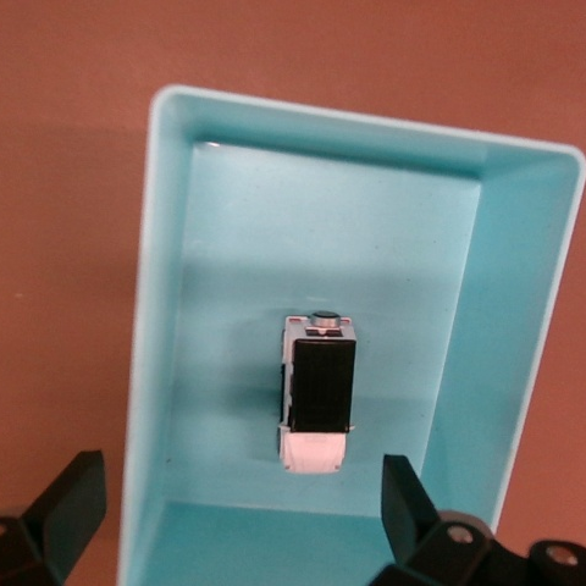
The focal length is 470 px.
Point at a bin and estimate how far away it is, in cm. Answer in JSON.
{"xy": [145, 305], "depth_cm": 26.7}
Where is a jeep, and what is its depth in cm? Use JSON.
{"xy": [318, 392], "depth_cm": 32.0}
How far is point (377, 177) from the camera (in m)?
0.344
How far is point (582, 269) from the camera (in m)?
0.373
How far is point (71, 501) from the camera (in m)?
0.126
